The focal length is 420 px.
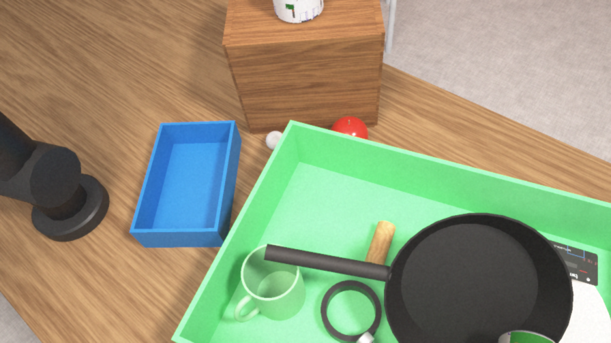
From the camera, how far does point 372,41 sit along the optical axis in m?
0.692

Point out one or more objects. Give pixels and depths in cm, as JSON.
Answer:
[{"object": "bin", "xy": [189, 186], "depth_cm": 83.1}, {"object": "ball", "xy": [273, 139], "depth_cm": 83.5}, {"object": "pan", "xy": [463, 280], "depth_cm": 59.4}, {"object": "cylinder", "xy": [380, 243], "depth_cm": 69.5}]

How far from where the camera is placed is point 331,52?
2.330 feet

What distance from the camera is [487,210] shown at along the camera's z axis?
0.727 m

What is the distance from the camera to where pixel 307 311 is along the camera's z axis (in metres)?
0.676

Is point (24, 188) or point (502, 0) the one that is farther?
point (502, 0)

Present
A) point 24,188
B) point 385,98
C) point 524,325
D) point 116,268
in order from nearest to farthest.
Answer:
point 524,325, point 24,188, point 116,268, point 385,98

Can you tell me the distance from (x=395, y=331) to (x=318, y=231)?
23.1cm

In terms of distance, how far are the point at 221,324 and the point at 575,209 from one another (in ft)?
1.900

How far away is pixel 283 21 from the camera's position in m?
0.721

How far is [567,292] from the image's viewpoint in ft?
1.776

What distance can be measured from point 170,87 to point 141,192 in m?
0.340

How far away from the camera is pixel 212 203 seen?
0.804 metres

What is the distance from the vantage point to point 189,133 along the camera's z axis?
2.832ft

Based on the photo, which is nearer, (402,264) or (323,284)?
(402,264)

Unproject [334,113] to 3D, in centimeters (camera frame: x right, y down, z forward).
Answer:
(5.8, -11.6, 84.1)

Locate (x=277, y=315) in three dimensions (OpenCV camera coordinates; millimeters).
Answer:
(-42, 222, 644)

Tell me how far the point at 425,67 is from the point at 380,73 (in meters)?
1.264
